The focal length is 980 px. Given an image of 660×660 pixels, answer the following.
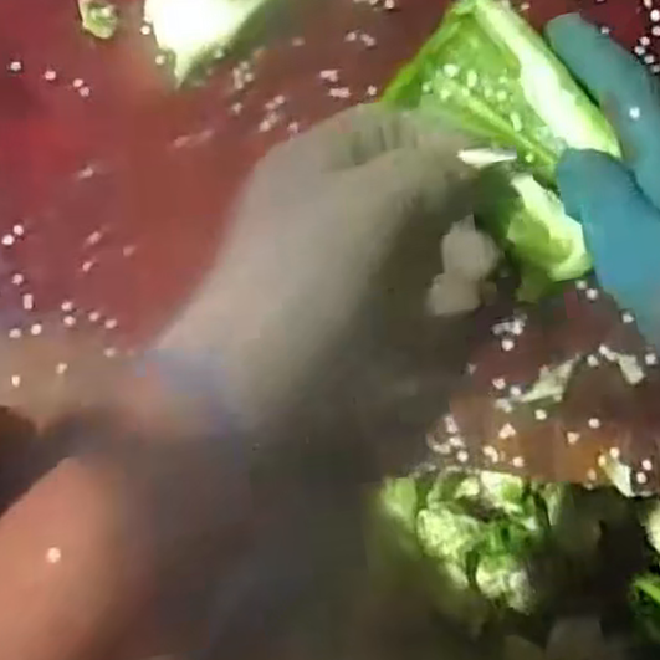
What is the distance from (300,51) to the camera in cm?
45.3

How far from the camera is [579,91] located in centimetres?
39.5

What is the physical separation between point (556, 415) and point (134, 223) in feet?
0.673

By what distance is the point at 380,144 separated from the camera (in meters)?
0.379

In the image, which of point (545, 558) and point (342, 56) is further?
point (545, 558)

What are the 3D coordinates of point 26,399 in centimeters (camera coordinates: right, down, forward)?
(-12.8, 2.8, 42.1)

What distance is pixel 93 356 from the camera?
1.403ft

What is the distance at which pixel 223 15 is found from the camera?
0.438 meters

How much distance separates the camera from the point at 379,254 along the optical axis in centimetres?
38.3

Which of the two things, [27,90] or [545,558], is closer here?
[27,90]

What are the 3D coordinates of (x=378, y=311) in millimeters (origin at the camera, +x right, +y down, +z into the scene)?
(19, -8, 389)

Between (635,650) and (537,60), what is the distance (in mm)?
486

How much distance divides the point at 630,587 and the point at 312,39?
1.570ft

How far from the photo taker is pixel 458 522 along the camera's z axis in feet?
2.347

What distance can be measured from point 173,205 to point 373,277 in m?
0.110

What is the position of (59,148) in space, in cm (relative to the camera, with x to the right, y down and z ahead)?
(-12.4, -8.4, 44.5)

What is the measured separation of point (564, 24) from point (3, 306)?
27.4cm

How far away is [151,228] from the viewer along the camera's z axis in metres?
0.439

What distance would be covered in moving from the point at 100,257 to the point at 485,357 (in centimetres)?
17.6

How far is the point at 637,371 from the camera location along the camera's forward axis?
430 millimetres
